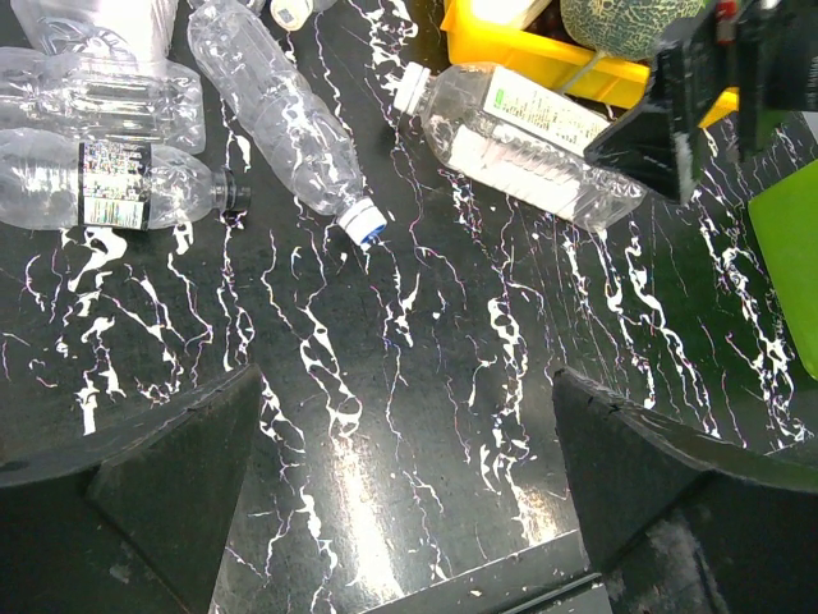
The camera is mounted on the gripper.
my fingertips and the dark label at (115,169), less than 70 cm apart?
Yep
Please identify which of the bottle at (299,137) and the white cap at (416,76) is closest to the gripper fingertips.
bottle
